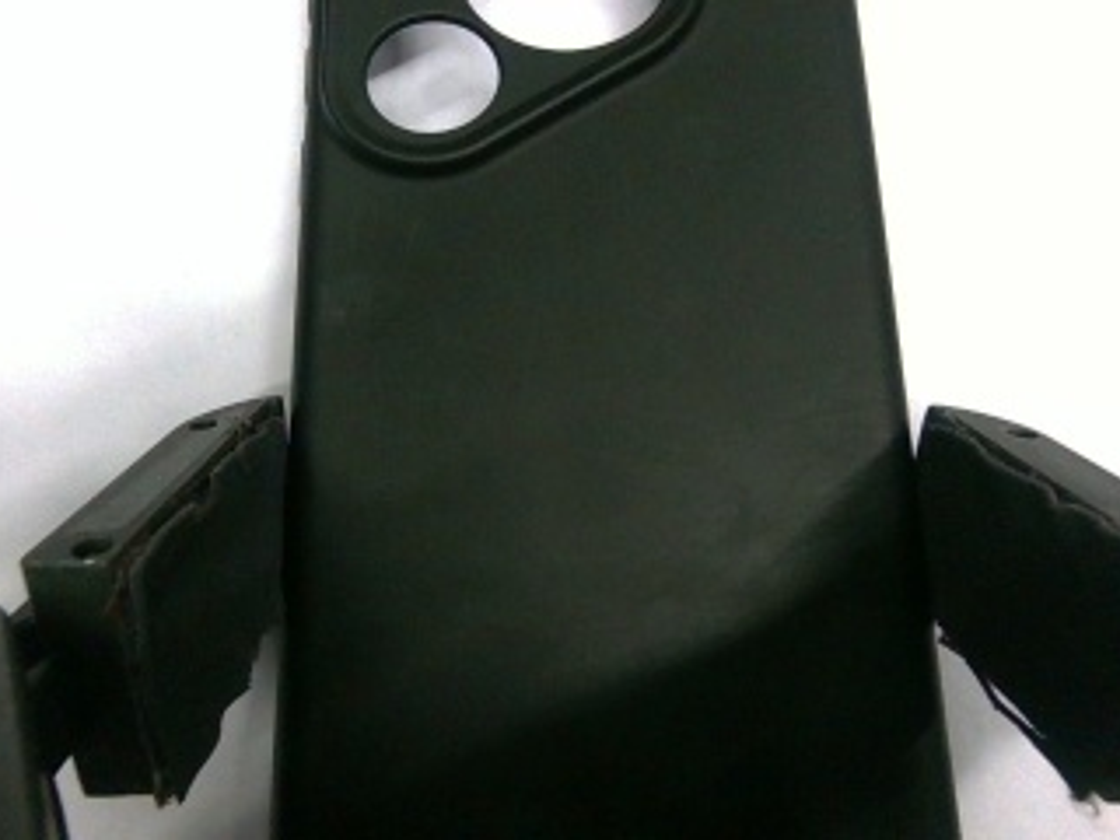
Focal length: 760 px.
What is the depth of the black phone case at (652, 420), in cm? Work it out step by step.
Physical size ≈ 7.3 cm
Opposite edges: (295, 420), (904, 420)
Size in the image = 904 - 295 = 609 px
Distance = focal length × physical size / size in the image = 760 × 7.3 / 609 = 9.1 cm
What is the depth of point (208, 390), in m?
0.111
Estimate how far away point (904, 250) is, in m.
0.116
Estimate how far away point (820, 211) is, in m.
0.095
